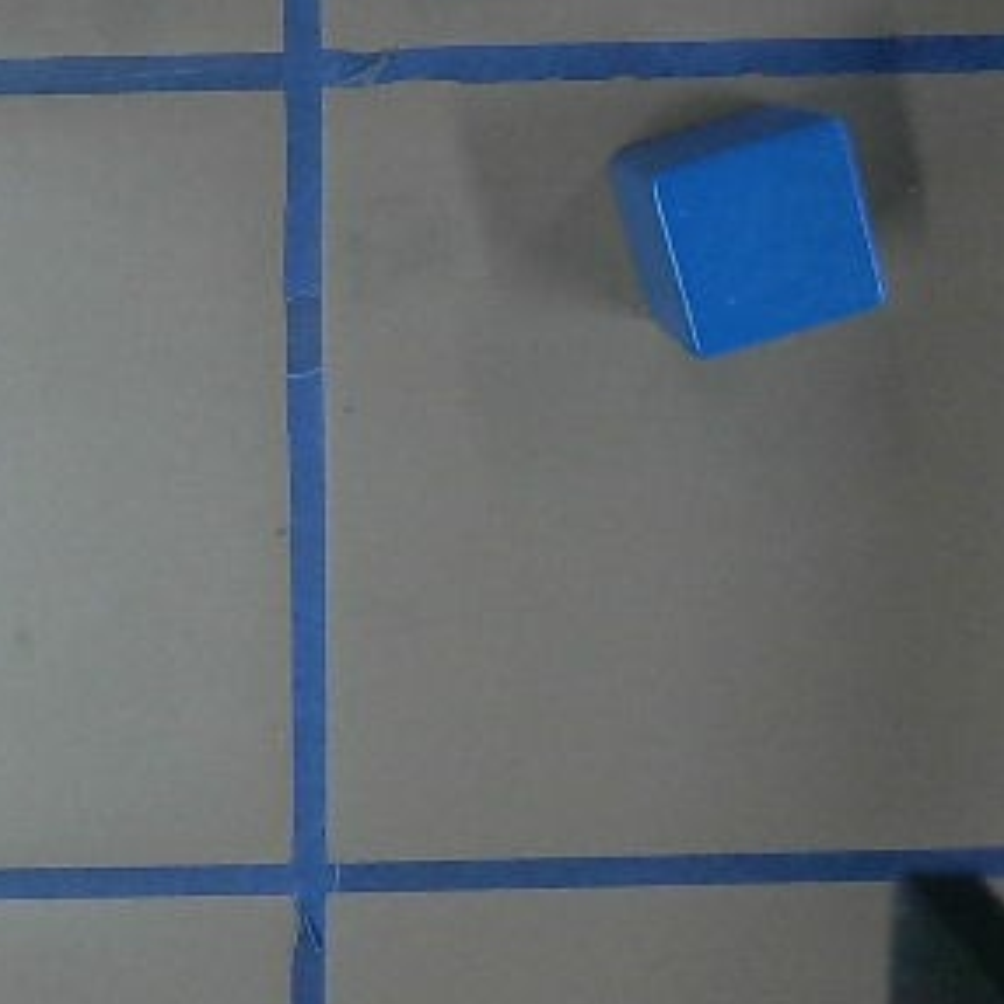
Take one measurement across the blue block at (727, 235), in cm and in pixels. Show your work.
Actual size ≈ 5.7 cm
Edges: (638, 261), (863, 196)
Size in pixels = √((863 - 638)² + (261 - 196)²) = 234 px
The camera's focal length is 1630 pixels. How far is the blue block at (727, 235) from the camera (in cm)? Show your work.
Distance from the camera = focal length × actual size / size in pixels = 1630 × 5.7 / 234 = 39.7 cm
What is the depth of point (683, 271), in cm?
39.7
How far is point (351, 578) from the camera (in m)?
0.47
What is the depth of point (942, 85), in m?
0.44
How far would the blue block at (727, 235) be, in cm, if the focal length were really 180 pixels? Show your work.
Distance from the camera = focal length × actual size / size in pixels = 180 × 5.7 / 234 = 4.4 cm
